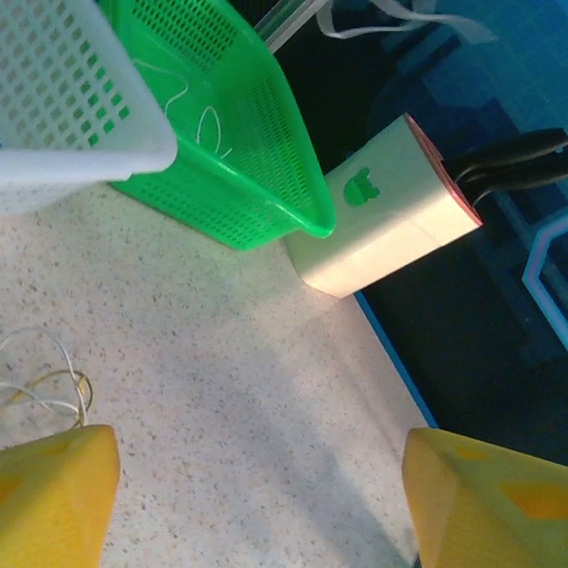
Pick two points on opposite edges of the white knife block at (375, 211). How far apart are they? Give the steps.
Actual size ≈ 20.2 cm
Edge pixels: (294, 264), (442, 169)
Apparent size = sqrt((442 - 294)^2 + (264 - 169)^2) = 176 px
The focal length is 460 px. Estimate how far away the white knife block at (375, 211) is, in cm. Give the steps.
Distance from the camera = focal length * actual size / apparent size = 460 * 20.2 / 176 = 52.8 cm
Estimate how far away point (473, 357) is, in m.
0.664
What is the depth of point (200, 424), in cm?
33.2
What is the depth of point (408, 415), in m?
0.612
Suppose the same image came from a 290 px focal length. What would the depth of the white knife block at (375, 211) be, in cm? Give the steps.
Distance from the camera = focal length * actual size / apparent size = 290 * 20.2 / 176 = 33.3 cm
